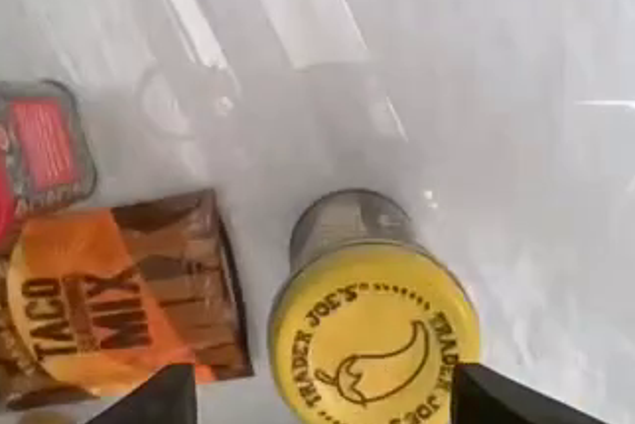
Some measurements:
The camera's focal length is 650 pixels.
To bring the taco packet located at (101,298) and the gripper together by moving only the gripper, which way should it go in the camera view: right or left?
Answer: left
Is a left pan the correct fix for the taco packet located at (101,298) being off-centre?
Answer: yes
